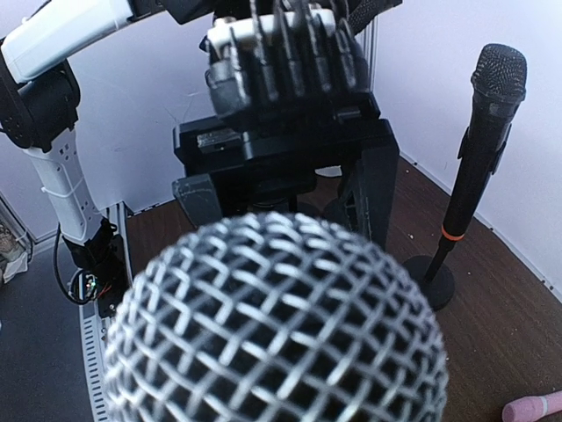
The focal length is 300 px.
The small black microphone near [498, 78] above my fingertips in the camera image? yes
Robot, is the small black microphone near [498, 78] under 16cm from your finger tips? no
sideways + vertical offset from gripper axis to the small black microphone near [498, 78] right by 16.0cm; up by 10.9cm
